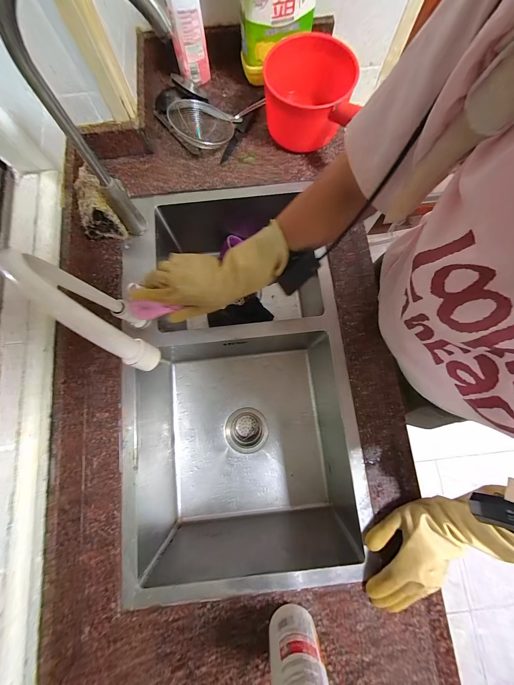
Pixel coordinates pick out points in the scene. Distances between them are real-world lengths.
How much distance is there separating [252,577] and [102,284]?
58.5 centimetres

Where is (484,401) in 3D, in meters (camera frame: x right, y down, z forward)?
(0.206, 0.053, 0.220)

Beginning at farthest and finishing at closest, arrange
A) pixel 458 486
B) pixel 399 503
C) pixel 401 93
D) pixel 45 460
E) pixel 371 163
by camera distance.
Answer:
1. pixel 458 486
2. pixel 399 503
3. pixel 45 460
4. pixel 371 163
5. pixel 401 93

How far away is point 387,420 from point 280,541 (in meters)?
0.316

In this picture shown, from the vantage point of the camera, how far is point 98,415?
438mm

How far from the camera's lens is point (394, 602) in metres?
0.366

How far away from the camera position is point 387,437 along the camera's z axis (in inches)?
16.97

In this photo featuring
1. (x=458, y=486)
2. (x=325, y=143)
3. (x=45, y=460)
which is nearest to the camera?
(x=45, y=460)

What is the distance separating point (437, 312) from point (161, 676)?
0.629m

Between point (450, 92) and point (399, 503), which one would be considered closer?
point (450, 92)

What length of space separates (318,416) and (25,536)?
55.4 centimetres

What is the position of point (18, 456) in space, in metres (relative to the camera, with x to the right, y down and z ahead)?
(-0.335, 0.160, 0.341)

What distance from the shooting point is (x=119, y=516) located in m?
0.407

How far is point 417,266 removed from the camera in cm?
20.7

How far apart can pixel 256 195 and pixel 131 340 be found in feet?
1.534

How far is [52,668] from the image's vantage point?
33.0cm

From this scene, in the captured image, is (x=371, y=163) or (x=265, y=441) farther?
(x=265, y=441)

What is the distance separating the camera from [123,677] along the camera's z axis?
0.369m

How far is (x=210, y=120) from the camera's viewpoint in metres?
0.557

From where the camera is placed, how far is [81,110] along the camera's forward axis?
18.29 inches

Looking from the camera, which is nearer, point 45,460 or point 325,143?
point 45,460

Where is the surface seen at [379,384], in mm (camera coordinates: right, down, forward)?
(226, 77, 449)

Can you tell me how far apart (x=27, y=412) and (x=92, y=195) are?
1.219ft
